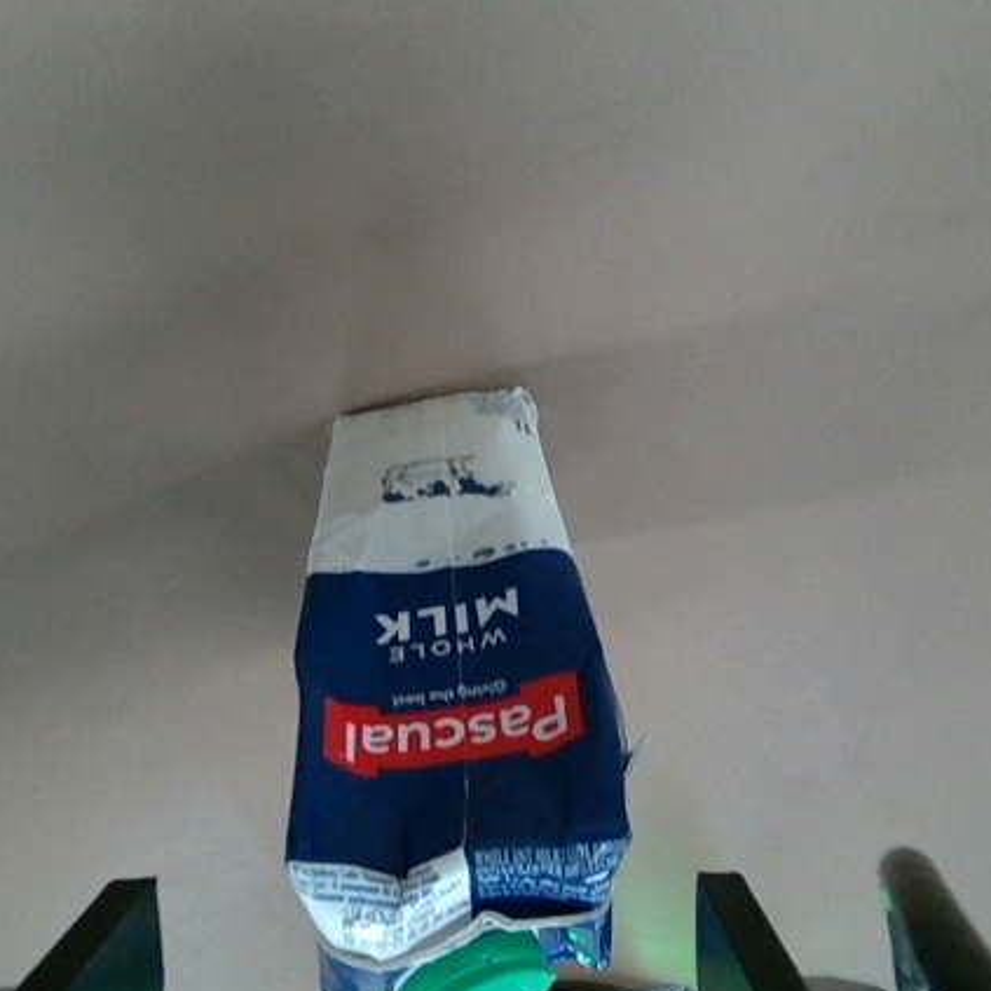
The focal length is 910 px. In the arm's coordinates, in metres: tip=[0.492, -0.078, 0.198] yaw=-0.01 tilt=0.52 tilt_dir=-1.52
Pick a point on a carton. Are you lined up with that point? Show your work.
Carton: at (455, 746)
Going straight down, the gripper lands at: (428, 833)
Offset right in the image ~ 0.005 m
Offset up in the image ~ 0.004 m
Image right, in the arm's axes = (cos(yaw), sin(yaw)) = (cos(-0.01), sin(-0.01)) = (1.000, -0.010)
Image up, in the arm's axes = (-sin(yaw), cos(yaw)) = (0.010, 1.000)
Move = offset right * image right + offset up * image up = 0.005 * (1.000, -0.010) + 0.004 * (0.010, 1.000) = (0.005, 0.004) m
Target = tip + move = (0.492, -0.078) + (0.005, 0.004) = (0.497, -0.074) m
Distance to move = sqrt(0.005**2 + 0.004**2) = 0.006 m
Lined up (within 0.02 m)? 0.006 < 0.02, so yes
